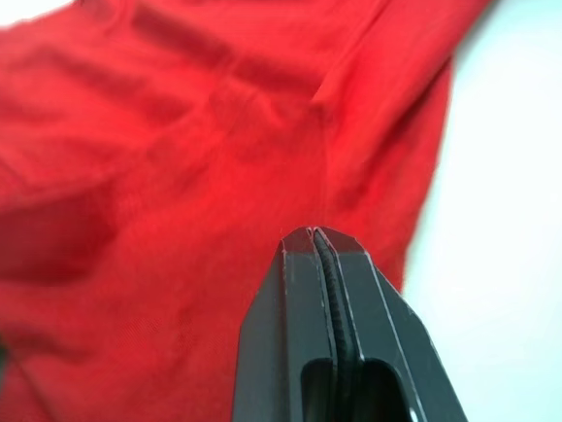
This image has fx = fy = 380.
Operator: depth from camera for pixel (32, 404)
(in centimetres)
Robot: 10.2
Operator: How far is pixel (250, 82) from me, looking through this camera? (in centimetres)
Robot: 17.9
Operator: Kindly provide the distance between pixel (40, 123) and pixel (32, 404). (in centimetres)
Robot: 13.8
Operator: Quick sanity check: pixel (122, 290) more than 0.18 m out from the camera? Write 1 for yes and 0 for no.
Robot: 0
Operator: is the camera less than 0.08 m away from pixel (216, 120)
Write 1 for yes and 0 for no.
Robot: 0
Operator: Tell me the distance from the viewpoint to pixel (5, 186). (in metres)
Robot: 0.156
